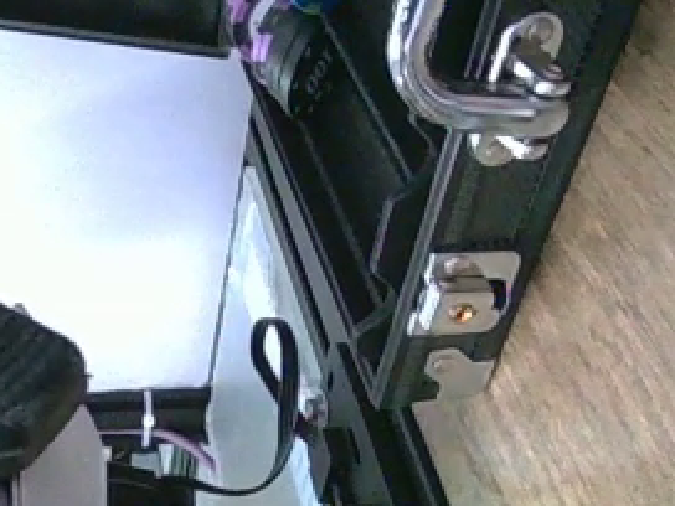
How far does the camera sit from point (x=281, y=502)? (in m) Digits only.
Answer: 0.49
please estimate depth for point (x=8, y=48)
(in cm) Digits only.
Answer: 48
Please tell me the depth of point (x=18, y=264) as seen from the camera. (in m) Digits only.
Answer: 0.57
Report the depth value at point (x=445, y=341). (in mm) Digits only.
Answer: 265
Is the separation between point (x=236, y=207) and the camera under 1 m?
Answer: yes
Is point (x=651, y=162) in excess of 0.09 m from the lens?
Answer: yes
